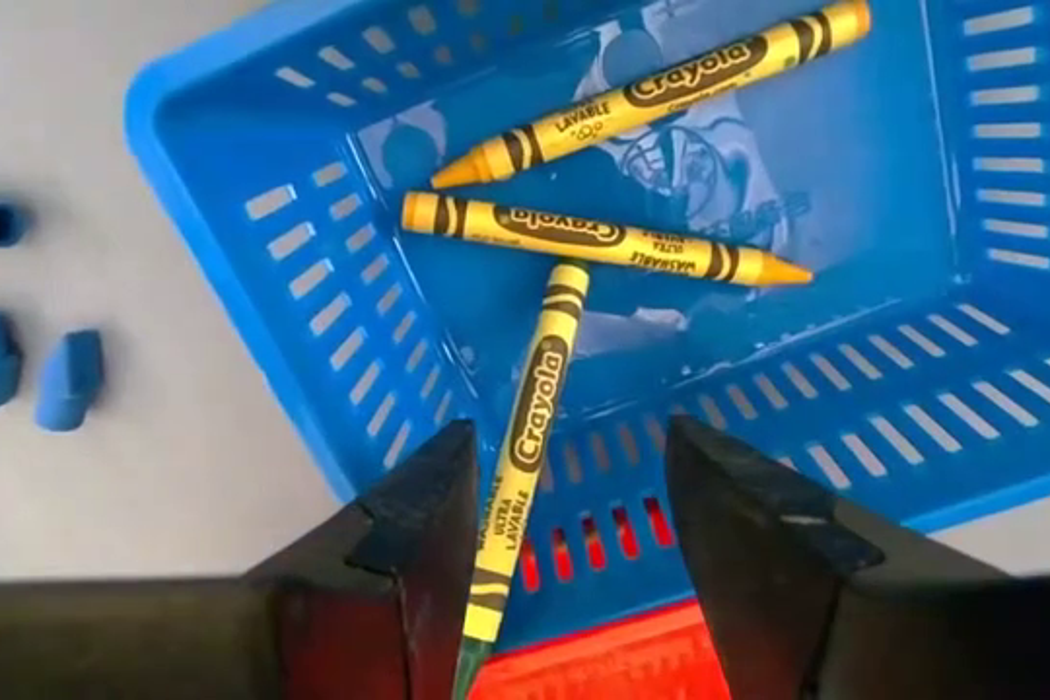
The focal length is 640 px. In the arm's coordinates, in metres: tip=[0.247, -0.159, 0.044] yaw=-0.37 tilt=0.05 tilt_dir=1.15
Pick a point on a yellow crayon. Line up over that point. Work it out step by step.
Yellow crayon: pixel (531, 438)
Spot straight below the gripper: (561, 412)
Offset right in the image ≈ -0.006 m
Offset up in the image ≈ -0.004 m
Image right, in the arm's axes = (cos(yaw), sin(yaw)) = (cos(-0.37), sin(-0.37)) = (0.932, -0.362)
Image up, in the arm's axes = (-sin(yaw), cos(yaw)) = (0.362, 0.932)
Move = offset right × image right + offset up × image up = -0.006 × (0.932, -0.362) + (-0.004) × (0.362, 0.932) = (-0.007, -0.002) m
Target = tip + move = (0.247, -0.159) + (-0.007, -0.002) = (0.240, -0.161) m
Length of the move = √((-0.007)² + (-0.002)²) = 0.007 m
Lined up to begin with (within 0.02 m)? 0.007 < 0.02, so yes
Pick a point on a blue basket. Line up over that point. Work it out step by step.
Blue basket: pixel (979, 292)
Spot straight below the gripper: (561, 412)
Offset right in the image ≈ 0.100 m
Offset up in the image ≈ 0.019 m
Image right, in the arm's axes = (cos(yaw), sin(yaw)) = (cos(-0.37), sin(-0.37)) = (0.932, -0.362)
Image up, in the arm's axes = (-sin(yaw), cos(yaw)) = (0.362, 0.932)
Move = offset right × image right + offset up × image up = 0.100 × (0.932, -0.362) + 0.019 × (0.362, 0.932) = (0.100, -0.018) m
Target = tip + move = (0.247, -0.159) + (0.100, -0.018) = (0.347, -0.177) m
Length of the move = √(0.100² + (-0.018)²) = 0.102 m
Lined up to begin with (within 0.02 m)? 0.102 ≥ 0.02, so no
